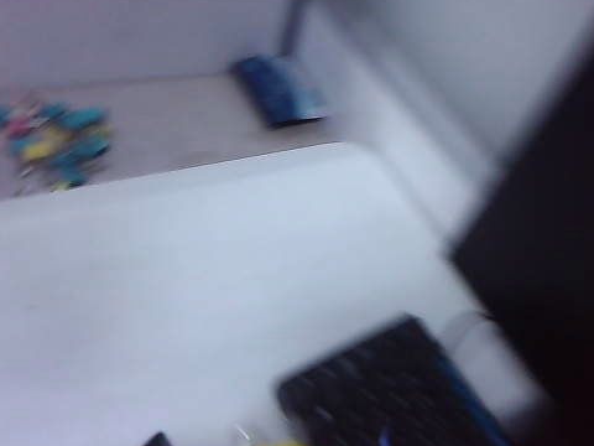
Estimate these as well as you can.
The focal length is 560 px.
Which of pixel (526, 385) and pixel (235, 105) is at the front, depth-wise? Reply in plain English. That's pixel (526, 385).
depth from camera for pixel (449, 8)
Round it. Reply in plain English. The camera is 0.56 meters from pixel (449, 8).
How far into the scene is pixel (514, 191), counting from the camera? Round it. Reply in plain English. I'd estimate 0.39 meters.
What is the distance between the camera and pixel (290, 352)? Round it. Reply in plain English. About 0.49 meters from the camera.
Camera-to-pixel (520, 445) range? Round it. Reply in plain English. 0.44 meters or so.
